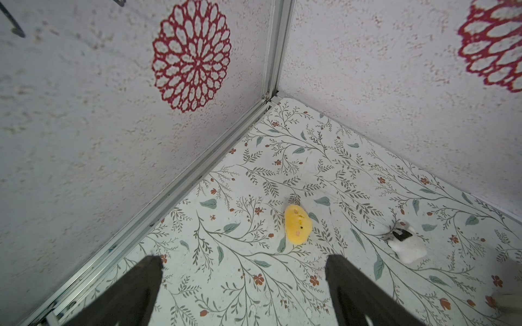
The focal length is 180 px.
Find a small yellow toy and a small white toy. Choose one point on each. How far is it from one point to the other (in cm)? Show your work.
Small yellow toy: at (298, 222), depth ≈ 31.4 cm
Small white toy: at (405, 242), depth ≈ 30.3 cm
Gap across the image ≈ 17.9 cm
Depth gap = 31.4 - 30.3 = 1.1 cm
Total distance = √(gap across the image² + depth gap²) = √(17.9² + 1.1²) = 17.9 cm
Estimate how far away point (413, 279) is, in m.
0.297
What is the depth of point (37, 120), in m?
0.190
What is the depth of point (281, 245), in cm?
31.8
